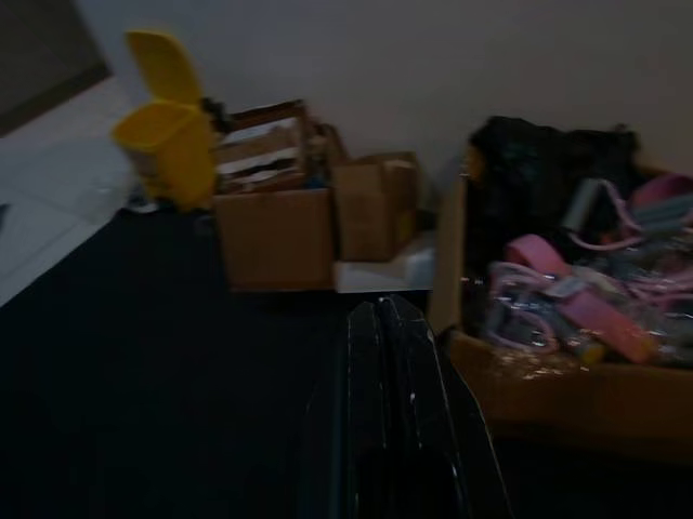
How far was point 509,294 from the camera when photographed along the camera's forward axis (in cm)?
63.6

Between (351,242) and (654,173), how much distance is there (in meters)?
0.572

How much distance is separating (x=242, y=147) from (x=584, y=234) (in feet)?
2.130

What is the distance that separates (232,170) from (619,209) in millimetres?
695

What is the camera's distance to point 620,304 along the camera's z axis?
22.53 inches

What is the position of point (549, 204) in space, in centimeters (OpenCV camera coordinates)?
(31.1, -8.3, 68.7)

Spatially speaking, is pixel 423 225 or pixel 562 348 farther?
pixel 423 225

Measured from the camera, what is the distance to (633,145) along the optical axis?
75.8 centimetres

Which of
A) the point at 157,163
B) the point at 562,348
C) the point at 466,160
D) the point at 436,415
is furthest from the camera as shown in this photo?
the point at 157,163

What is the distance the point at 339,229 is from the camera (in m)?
0.937

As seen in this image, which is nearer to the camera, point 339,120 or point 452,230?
point 452,230

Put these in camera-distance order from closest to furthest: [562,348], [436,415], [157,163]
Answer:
[436,415] → [562,348] → [157,163]

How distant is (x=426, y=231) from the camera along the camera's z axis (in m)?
1.039

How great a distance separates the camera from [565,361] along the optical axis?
54.4cm

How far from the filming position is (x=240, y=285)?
3.263 ft

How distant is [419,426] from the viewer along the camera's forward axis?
0.065 metres

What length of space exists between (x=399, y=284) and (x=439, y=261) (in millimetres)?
204

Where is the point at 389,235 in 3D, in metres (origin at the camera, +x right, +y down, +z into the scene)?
(0.081, -0.048, 0.912)

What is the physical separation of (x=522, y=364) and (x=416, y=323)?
53.4 cm

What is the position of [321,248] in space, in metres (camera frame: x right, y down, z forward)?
(-0.061, -0.022, 0.940)

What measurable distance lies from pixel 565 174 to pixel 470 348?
1.118ft

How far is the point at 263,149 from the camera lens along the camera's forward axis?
35.15 inches

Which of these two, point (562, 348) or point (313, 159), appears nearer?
point (562, 348)
